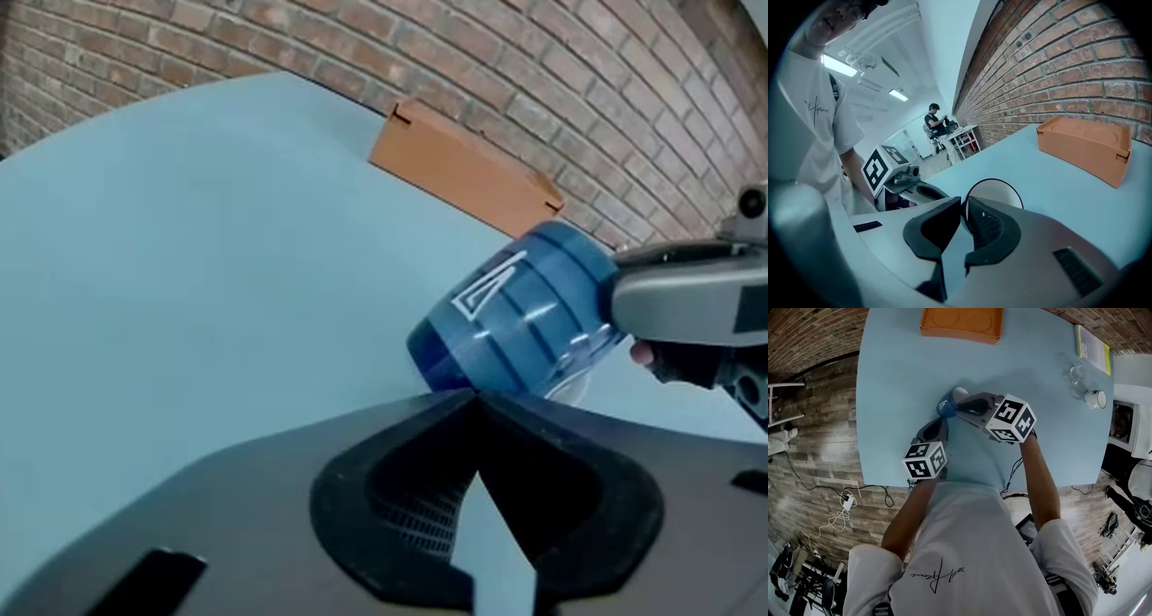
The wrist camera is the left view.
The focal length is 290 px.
Question: Give the depth of the blue cup at <521, 311> relative to the camera.
A. 13 in
B. 4 in
C. 7 in
Answer: B

Question: Give the depth of the surface at <679, 206> relative to the camera.
A. 30 in
B. 18 in
Answer: B

Question: Give the depth of the surface at <354, 22> relative to the camera.
A. 45 in
B. 80 in
C. 25 in
D. 14 in
Answer: D

Question: Give the depth of the surface at <253, 231> relative to the camera.
A. 11 in
B. 5 in
C. 7 in
Answer: C

Question: Give the depth of the surface at <616, 369> relative to the camera.
A. 9 in
B. 6 in
Answer: A

Question: Give the depth of the surface at <498, 222> relative to the camera.
A. 25 in
B. 7 in
C. 13 in
Answer: C

